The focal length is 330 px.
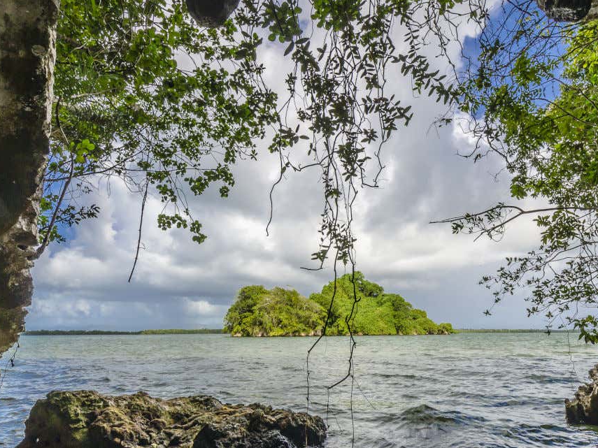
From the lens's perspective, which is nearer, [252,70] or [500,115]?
[252,70]

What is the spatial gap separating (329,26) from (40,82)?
398cm

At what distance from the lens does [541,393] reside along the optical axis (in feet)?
34.9

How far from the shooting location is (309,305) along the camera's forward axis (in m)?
58.1

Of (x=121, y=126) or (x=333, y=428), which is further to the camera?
(x=333, y=428)

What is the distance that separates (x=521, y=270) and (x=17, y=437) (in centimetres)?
1098

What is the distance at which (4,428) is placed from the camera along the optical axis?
860 centimetres

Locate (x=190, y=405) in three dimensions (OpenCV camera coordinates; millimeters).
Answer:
(-2244, 3896, 7226)

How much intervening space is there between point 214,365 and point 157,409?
15.3 m

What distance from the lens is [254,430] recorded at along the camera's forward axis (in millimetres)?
6471

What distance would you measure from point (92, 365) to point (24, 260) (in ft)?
66.3

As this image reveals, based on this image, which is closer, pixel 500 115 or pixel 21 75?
pixel 500 115

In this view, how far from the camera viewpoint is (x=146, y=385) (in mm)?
13875

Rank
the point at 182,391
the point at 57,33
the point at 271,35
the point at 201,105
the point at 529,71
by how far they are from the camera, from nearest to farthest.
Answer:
the point at 271,35 → the point at 529,71 → the point at 201,105 → the point at 57,33 → the point at 182,391

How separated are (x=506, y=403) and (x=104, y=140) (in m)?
12.4

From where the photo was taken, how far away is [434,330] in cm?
7330

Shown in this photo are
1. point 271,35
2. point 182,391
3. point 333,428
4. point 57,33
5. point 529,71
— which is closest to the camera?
point 271,35

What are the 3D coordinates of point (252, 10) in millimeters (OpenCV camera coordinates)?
(-363, -1826, 3025)

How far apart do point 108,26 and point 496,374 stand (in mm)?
18621

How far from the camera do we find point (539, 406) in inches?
352

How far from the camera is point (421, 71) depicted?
2615 millimetres

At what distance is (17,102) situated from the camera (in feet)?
15.5

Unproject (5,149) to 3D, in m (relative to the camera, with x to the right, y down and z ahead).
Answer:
(-3.83, -0.96, 4.95)
